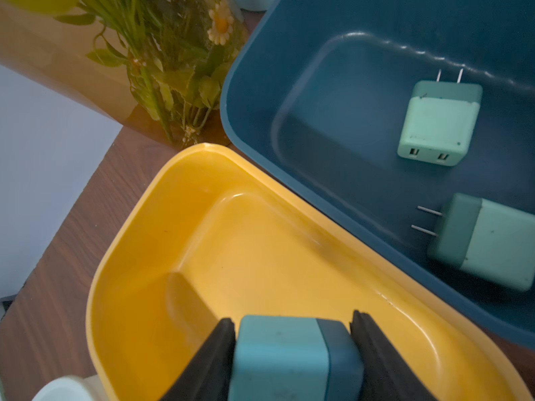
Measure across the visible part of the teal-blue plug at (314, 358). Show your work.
Physical size ≈ 4.0 cm
Opposite edges: (233, 358), (361, 358)
Size in pixels = 361 − 233 = 128 px
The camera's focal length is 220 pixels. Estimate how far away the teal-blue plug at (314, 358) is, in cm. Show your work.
Depth = focal length × physical size / size in pixels = 220 × 4.0 / 128 = 6.9 cm
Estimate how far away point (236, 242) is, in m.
0.213
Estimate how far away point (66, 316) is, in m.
0.263
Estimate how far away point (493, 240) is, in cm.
13.4
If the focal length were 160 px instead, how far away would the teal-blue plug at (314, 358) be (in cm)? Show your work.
Depth = focal length × physical size / size in pixels = 160 × 4.0 / 128 = 5.0 cm
